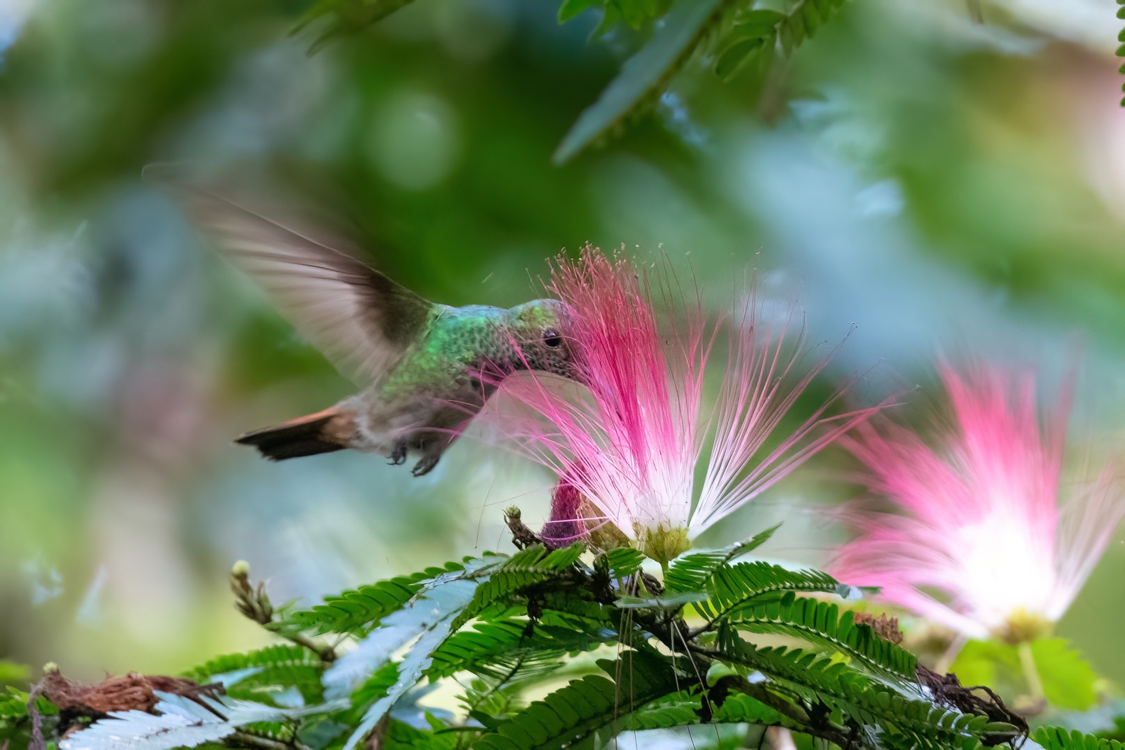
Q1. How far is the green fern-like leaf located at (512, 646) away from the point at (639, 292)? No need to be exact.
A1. 70 mm.

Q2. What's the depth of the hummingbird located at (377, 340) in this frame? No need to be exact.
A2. 267 mm.

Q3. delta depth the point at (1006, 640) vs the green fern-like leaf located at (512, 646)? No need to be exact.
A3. 102 mm.

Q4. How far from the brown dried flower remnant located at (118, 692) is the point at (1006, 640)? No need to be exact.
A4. 230 mm.

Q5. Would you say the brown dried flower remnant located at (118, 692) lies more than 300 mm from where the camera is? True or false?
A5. False.

